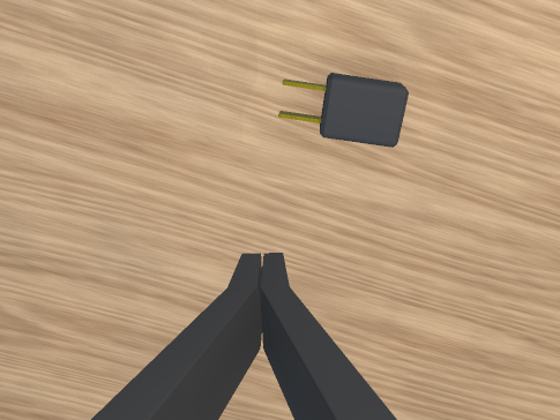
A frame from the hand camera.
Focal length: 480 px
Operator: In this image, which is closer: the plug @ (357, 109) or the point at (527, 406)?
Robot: Comparing how far the plug @ (357, 109) and the point at (527, 406) are from the camera, the nearer is the plug @ (357, 109).
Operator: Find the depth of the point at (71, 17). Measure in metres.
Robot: The distance between the lens and the point at (71, 17) is 0.193m.
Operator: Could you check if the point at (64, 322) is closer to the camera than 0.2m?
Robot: No
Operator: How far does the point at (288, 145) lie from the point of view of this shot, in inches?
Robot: The estimated depth of the point at (288, 145) from the camera is 8.1in.
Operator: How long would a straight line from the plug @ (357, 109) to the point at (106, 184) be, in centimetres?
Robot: The straight-line distance between the plug @ (357, 109) and the point at (106, 184) is 11.8cm.
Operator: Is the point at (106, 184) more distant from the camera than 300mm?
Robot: No
